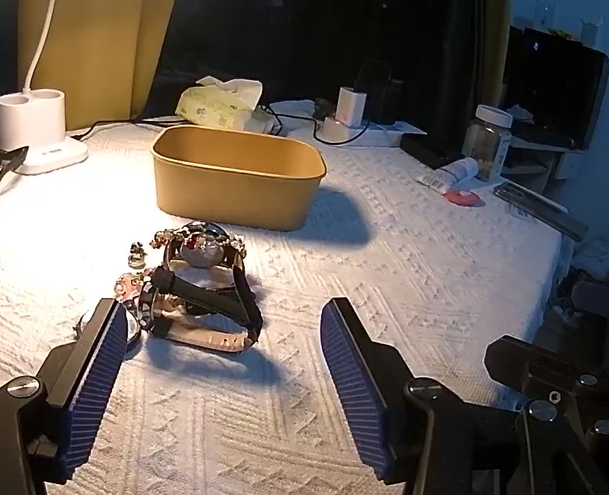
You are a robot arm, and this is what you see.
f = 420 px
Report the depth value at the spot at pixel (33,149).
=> 0.400 metres
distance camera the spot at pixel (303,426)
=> 0.213 metres
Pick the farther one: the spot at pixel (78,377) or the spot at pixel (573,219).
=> the spot at pixel (573,219)
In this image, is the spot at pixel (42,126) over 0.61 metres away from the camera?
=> no
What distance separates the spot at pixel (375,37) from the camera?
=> 1.084 metres
